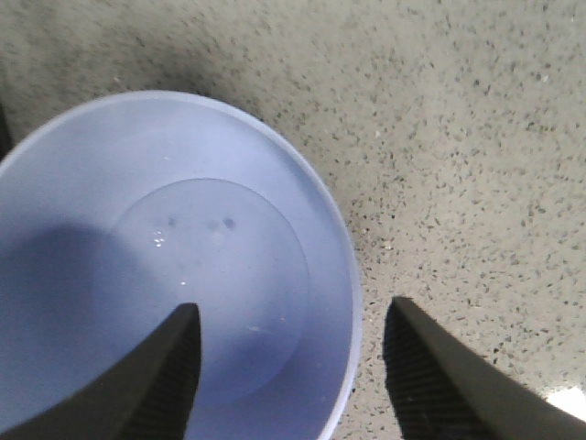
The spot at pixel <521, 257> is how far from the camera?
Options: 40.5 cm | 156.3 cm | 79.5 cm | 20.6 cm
20.6 cm
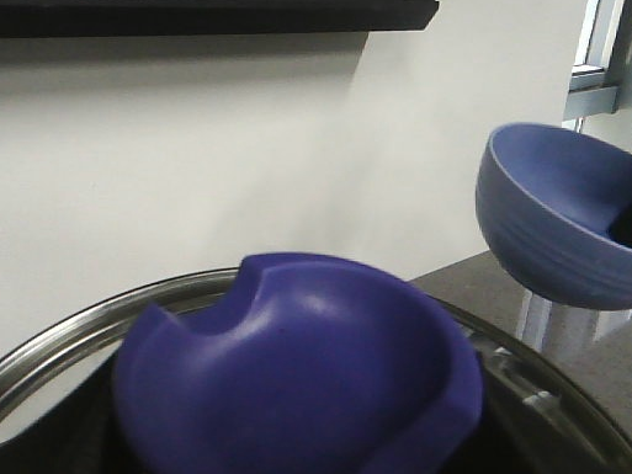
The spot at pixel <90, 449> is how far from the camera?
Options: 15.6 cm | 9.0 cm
9.0 cm
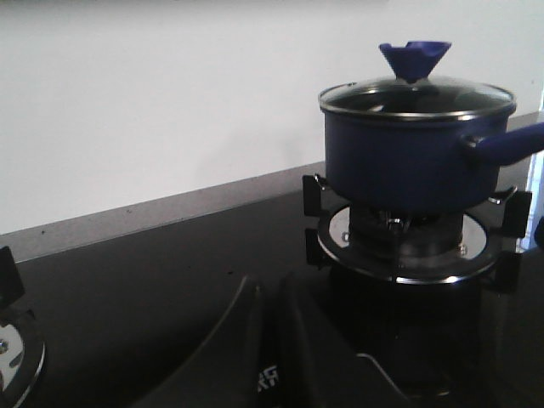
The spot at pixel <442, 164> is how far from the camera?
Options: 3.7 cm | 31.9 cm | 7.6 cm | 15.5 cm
31.9 cm
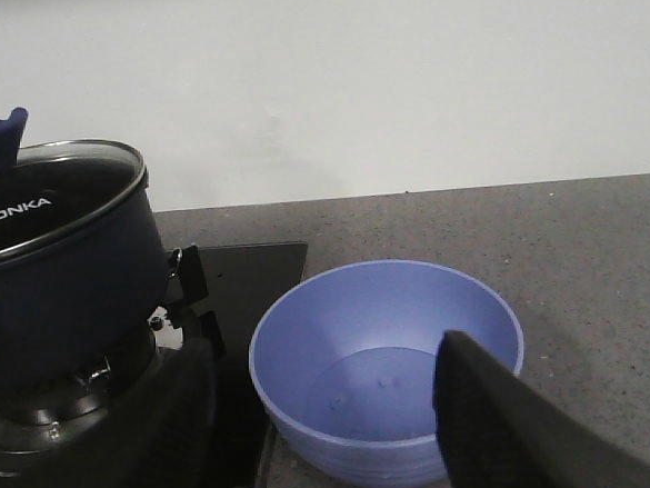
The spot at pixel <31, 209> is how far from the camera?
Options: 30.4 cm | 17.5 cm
30.4 cm
